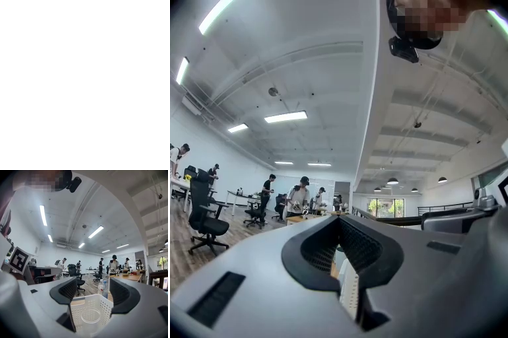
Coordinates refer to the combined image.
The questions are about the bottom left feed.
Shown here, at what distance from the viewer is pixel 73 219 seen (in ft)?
7.94

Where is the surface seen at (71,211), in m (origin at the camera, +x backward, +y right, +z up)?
(-2.025, -0.700, 2.042)

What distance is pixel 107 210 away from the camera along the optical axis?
1.80 metres

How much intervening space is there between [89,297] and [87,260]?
606.3 cm

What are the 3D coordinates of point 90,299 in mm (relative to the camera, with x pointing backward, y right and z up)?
(-221, 23, -256)

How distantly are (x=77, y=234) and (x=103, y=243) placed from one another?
303.8 centimetres

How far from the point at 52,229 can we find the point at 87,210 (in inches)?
115.29

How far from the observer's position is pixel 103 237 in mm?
4228

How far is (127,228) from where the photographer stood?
2.48 m

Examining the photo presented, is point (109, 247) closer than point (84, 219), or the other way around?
point (84, 219)

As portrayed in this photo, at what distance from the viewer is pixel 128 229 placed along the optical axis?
254.5cm

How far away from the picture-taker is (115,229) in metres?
3.02

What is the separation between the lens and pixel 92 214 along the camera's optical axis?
2230 millimetres

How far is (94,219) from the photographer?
8.412ft

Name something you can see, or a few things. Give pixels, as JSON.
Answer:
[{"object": "clear cup", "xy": [91, 316]}]

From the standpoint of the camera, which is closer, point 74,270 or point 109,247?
point 74,270

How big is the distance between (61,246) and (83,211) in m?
4.12

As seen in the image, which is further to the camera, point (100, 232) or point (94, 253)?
point (94, 253)
